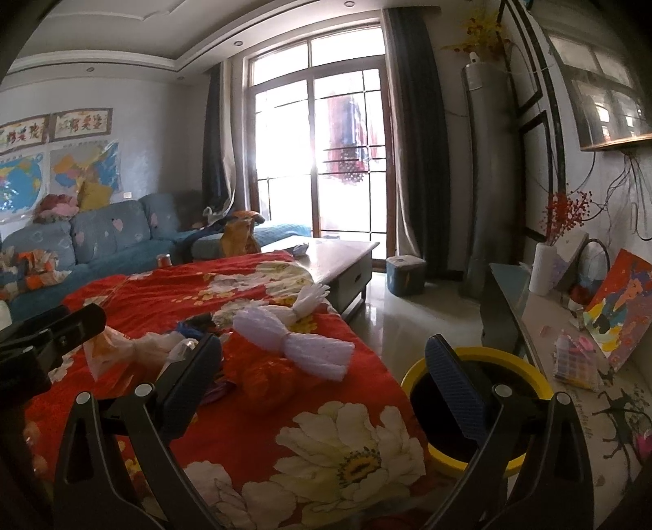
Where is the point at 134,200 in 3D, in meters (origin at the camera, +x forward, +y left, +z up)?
(2.217, 2.203, 0.780)

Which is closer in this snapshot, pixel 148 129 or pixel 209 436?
pixel 209 436

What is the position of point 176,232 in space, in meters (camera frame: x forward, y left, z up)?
(2.580, 1.749, 0.419)

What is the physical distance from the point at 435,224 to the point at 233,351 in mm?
1917

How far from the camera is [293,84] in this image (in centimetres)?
226.6

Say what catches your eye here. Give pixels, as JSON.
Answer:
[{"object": "yellow bin", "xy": [438, 414]}]

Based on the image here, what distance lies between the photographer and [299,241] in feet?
5.62

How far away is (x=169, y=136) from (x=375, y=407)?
12.326 ft

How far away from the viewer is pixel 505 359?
346 mm

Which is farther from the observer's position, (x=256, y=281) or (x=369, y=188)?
(x=369, y=188)

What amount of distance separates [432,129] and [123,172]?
3.30m

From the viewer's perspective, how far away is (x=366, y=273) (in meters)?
1.63

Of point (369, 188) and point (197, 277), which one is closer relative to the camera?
point (197, 277)

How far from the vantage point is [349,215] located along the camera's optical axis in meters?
2.54

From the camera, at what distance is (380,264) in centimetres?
245.8

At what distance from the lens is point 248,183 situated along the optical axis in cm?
277.9

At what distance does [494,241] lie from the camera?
146.3cm

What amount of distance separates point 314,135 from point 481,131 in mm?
1658
